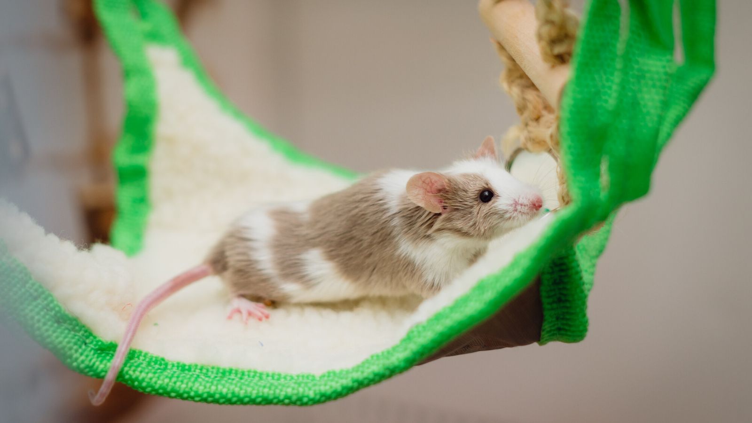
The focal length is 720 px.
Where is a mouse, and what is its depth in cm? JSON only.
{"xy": [356, 241], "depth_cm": 16.8}
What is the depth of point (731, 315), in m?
0.222
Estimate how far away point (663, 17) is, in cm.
12.3
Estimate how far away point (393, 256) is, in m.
0.166
